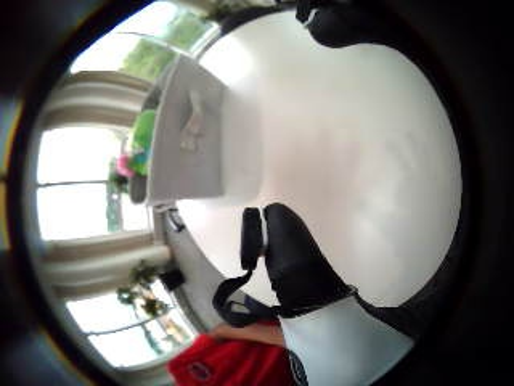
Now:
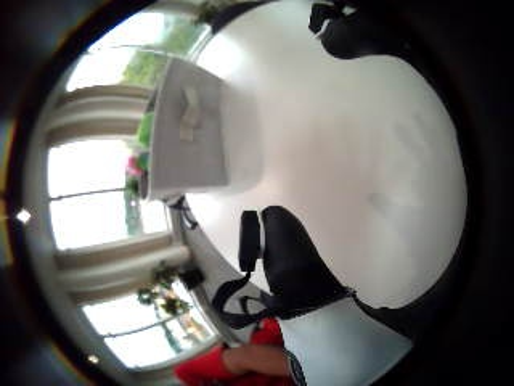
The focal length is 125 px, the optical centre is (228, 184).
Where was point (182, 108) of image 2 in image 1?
[185, 113]
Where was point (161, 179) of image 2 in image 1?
[160, 190]
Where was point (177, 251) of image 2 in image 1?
[158, 251]
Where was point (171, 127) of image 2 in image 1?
[173, 134]
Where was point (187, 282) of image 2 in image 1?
[167, 283]
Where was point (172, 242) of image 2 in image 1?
[153, 241]
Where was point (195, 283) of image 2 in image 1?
[175, 285]
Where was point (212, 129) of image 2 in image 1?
[213, 139]
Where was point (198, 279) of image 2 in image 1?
[179, 280]
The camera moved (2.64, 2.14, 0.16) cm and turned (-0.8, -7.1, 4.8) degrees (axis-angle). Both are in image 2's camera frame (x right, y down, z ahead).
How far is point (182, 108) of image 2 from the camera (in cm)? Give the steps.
Match in image 1: (185, 113)
Lens distortion: too large to triangulate
Depth by eye ≈ 21.0 cm
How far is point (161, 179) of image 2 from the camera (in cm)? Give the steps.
Match in image 1: (160, 190)
Lens distortion: too large to triangulate
Depth by eye ≈ 18.4 cm
